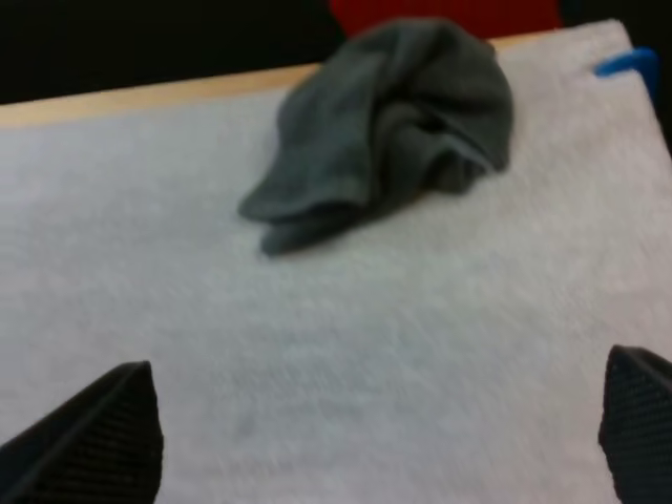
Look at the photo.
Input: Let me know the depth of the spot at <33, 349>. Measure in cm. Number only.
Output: 52
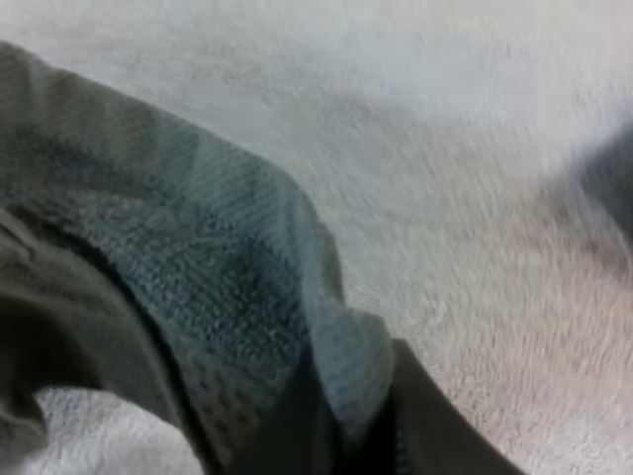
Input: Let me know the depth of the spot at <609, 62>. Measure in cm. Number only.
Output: 27
